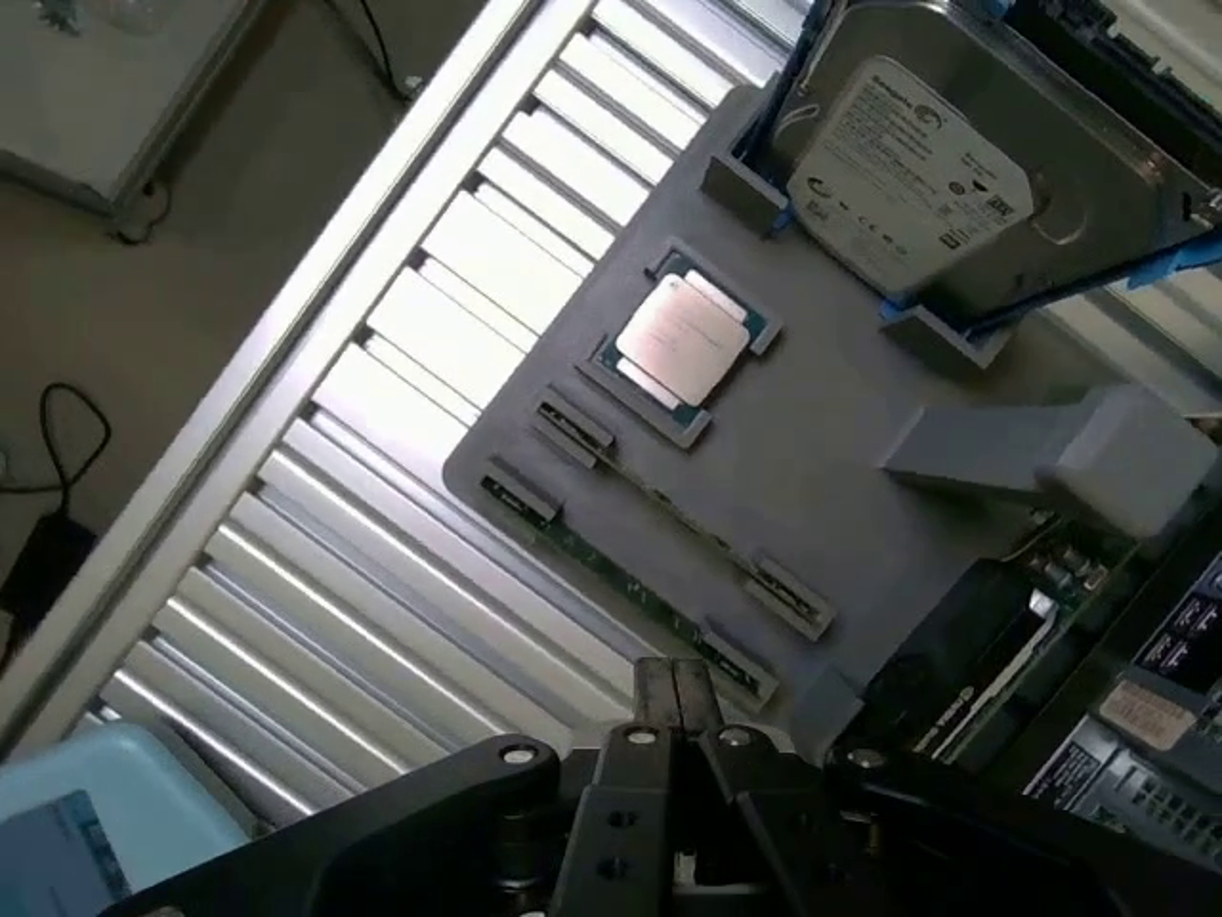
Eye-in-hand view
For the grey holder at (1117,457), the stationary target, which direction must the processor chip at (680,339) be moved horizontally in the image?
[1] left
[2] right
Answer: 2
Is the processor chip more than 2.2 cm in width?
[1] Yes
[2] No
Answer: 1
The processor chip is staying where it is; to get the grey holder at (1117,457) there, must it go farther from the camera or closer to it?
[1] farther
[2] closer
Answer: 1
